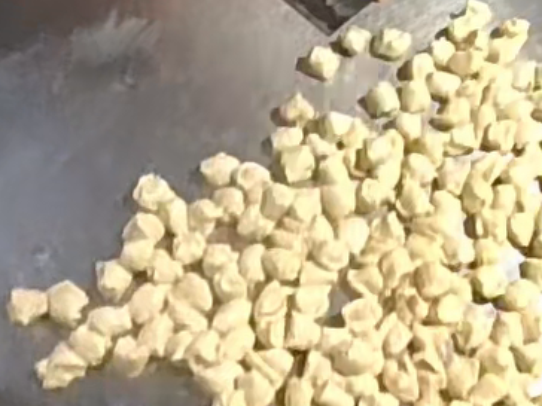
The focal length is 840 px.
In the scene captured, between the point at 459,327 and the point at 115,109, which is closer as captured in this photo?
the point at 459,327

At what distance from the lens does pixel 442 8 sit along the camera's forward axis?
2.652 feet

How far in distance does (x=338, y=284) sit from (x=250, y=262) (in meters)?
0.073

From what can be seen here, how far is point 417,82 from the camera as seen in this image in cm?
74.8

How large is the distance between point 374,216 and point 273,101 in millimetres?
150

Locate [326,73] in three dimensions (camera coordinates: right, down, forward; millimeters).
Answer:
(52, -118, 772)

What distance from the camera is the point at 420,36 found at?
0.805 meters

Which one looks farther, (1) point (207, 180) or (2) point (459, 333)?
(1) point (207, 180)

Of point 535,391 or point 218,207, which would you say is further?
point 218,207

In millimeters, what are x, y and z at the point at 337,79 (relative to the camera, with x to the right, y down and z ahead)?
(61, -112, 767)

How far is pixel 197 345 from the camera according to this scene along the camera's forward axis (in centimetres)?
64.0

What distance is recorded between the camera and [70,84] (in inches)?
30.64

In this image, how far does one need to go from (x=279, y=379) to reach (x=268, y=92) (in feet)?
0.899

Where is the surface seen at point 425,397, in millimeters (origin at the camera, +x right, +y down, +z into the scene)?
(115, 146, 609)

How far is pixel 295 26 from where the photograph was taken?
31.91 inches

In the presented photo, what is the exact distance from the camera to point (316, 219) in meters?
0.684

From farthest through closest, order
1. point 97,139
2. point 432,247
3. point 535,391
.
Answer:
1. point 97,139
2. point 432,247
3. point 535,391

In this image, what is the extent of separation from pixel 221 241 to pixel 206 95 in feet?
0.506

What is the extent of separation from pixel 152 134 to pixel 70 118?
2.90 inches

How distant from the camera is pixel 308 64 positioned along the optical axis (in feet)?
2.550

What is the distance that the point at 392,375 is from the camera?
61.7cm

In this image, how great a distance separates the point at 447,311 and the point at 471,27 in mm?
284

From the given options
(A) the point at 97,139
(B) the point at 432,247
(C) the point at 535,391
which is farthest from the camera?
(A) the point at 97,139
